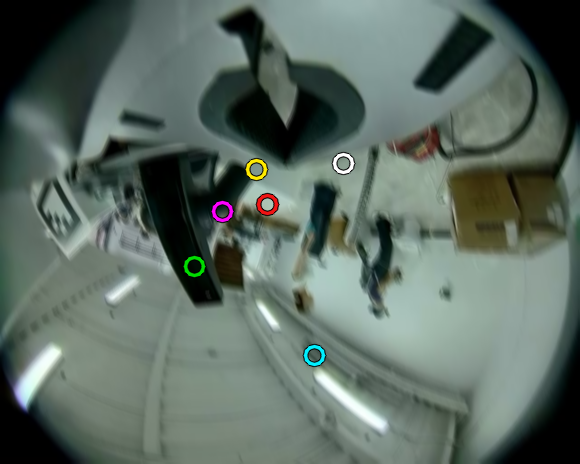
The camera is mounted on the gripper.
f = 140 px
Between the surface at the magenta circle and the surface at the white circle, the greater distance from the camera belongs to the surface at the white circle.
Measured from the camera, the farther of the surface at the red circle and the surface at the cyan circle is the surface at the cyan circle.
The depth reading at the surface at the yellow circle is 40.1 in.
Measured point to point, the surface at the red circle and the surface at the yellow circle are 18.7 in apart.
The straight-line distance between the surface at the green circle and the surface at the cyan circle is 116.6 in.
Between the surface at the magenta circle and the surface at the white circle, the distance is 56.9 in.
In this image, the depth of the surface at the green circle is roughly 5.7 in.
